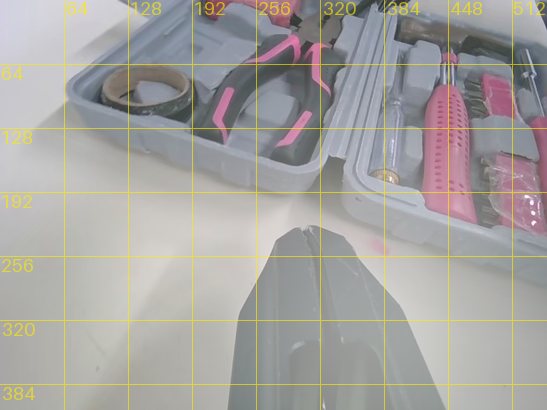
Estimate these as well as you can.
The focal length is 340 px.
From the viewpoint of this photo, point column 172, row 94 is 16 cm away.
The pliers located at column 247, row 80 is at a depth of 16 cm.
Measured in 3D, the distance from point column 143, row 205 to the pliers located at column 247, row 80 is 8 cm.
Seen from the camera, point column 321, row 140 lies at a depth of 14 cm.
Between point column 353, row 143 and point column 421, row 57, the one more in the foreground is point column 353, row 143.
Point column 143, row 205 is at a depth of 14 cm.
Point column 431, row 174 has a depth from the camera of 14 cm.
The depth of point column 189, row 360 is 10 cm.
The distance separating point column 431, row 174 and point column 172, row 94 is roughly 12 cm.
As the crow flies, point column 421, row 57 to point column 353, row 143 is 11 cm.
